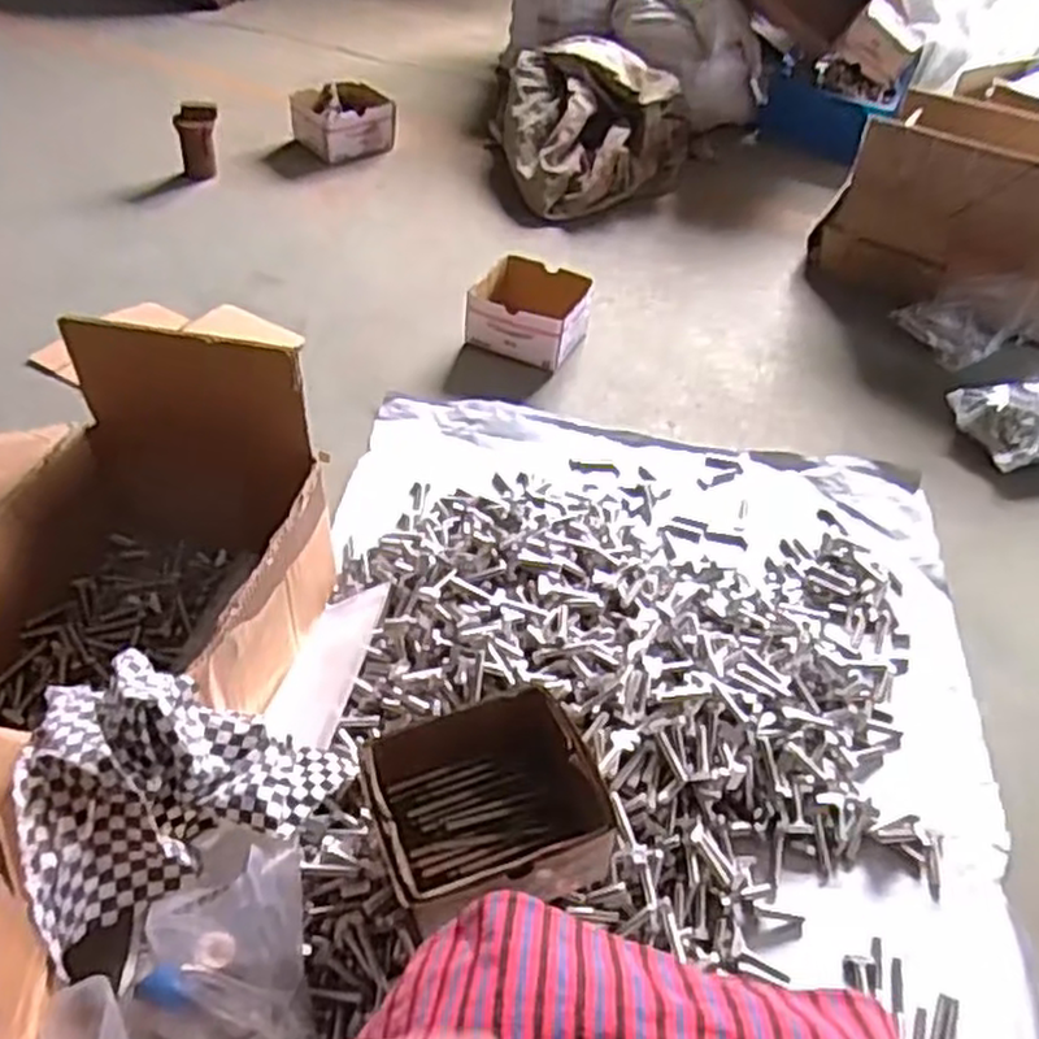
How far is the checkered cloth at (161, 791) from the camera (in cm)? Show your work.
Endpoints: (48, 953), (352, 760)
Physical span ≈ 25.1 cm
Apparent span = √((352 - 48)² + (953 - 760)²) = 360 px
Focal length ≈ 900 px
Distance = focal length · physical span / apparent span = 900 · 25.1 / 360 = 62.8 cm
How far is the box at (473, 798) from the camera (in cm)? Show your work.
Endpoints: (379, 841), (600, 775)
Physical span ≈ 17.1 cm
Apparent span = √((600 - 379)² + (841 - 775)²) = 231 px
Distance = focal length · physical span / apparent span = 900 · 17.1 / 231 = 66.6 cm
